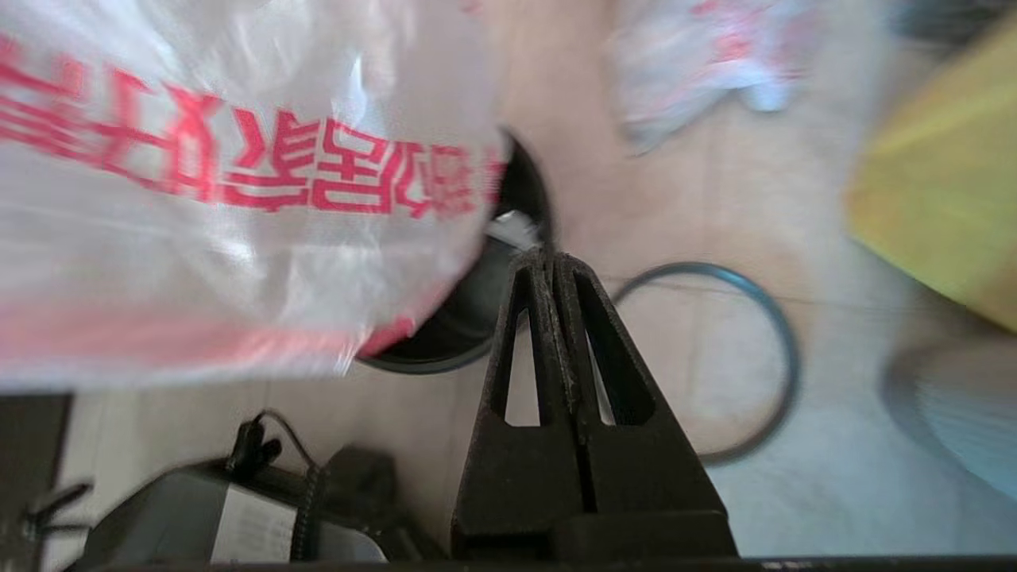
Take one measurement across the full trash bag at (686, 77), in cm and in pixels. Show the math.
Real size ≈ 22.6 cm
Endpoints: (613, 77), (802, 77)
Apparent size = 802 − 613 = 189 px
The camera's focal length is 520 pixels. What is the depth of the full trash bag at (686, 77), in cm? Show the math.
Distance from the camera = focal length × real size / apparent size = 520 × 22.6 / 189 = 62.2 cm
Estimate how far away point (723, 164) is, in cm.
66.5
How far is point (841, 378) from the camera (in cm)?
61.6
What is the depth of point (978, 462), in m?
0.467
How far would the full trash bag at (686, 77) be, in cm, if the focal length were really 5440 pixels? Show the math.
Distance from the camera = focal length × real size / apparent size = 5440 × 22.6 / 189 = 650.5 cm
